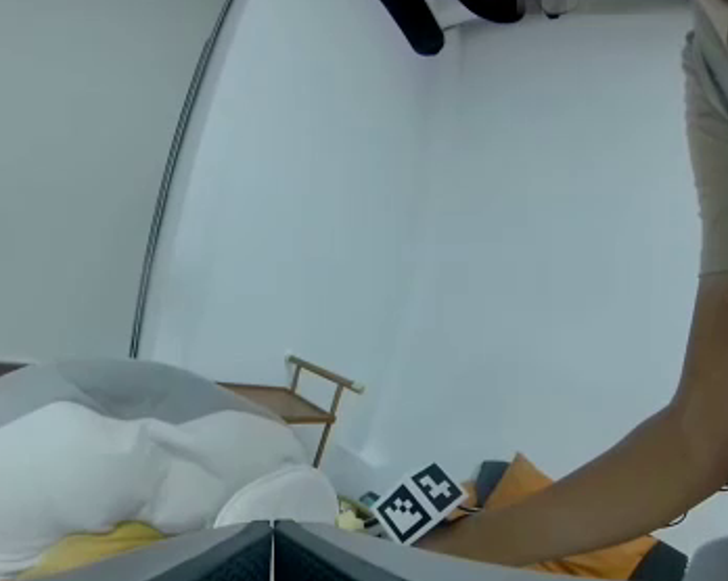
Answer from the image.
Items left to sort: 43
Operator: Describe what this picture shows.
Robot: A person's arm reaches down on the right beside black-and-white square markers, with white and yellow fabric on the left, an orange item behind the arm and pale walls in the background.
Operator: The cushion at pixel 281,496 is how far from the camera?
Robot: approximately 14.3 inches
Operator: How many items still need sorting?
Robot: 43 items
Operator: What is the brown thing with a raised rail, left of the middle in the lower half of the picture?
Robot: It looks like a small piece of wooden furniture with a flat top and thin legs.
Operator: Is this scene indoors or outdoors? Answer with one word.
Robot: Indoors
Operator: what is distance of pixel 469,299 to the camera
Robot: approximately 55.1 inches
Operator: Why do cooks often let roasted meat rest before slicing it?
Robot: Resting helps the meat keep more of its juices when it is cut.
